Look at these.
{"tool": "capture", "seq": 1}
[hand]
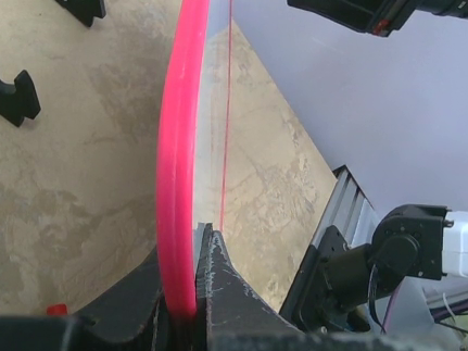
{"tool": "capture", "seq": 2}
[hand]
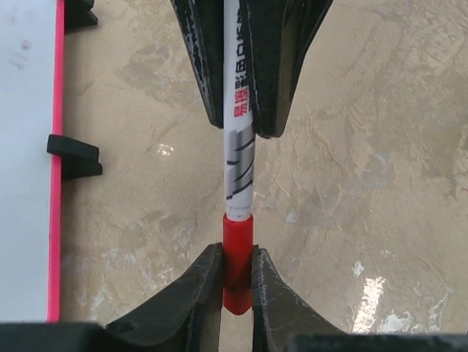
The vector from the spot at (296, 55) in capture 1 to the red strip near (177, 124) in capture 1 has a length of 0.689 metres.
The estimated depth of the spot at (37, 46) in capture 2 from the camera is 0.278 metres.
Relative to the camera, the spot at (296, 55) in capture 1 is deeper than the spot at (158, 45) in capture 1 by 0.246 metres.
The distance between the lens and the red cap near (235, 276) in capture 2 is 0.137 metres.
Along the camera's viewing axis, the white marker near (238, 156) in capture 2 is 0.119 metres out.
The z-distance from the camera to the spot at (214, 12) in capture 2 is 0.103 metres.
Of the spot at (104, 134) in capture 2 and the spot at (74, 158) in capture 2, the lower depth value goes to the spot at (74, 158) in capture 2.
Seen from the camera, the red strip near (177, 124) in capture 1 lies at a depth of 0.070 metres.
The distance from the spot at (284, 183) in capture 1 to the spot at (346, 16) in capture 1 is 0.237 metres.
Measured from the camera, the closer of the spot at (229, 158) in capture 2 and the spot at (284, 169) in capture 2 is the spot at (229, 158) in capture 2.
